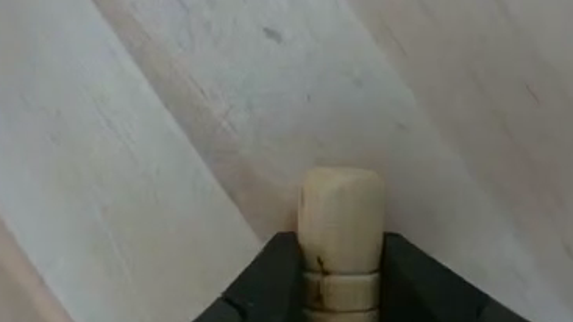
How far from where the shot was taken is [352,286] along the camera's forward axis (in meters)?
0.097

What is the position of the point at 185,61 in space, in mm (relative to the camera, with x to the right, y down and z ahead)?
(-21, -21, 107)

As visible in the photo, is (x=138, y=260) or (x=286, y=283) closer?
(x=286, y=283)

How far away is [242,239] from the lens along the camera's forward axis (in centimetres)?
10.6

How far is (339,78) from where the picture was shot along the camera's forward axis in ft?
0.351

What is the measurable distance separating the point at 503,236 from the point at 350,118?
41 mm

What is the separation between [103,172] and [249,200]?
0.031 m

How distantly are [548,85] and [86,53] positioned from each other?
98 millimetres

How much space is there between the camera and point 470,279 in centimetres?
10.6

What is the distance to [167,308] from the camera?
0.106 m

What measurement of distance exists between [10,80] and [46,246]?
0.117ft

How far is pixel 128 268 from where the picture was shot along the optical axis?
0.348ft

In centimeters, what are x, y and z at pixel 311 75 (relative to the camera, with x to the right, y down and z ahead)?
(0.5, -1.8, 10.7)

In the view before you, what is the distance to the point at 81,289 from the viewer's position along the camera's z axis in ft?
0.347

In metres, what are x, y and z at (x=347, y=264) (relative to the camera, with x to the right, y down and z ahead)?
(0.012, 0.020, 0.098)

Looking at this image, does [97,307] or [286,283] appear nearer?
[286,283]

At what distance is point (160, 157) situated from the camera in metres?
0.107

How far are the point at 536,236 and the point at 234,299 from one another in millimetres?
69

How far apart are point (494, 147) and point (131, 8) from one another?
8.2cm

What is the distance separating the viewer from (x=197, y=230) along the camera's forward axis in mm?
106

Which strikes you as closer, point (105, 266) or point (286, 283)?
point (286, 283)
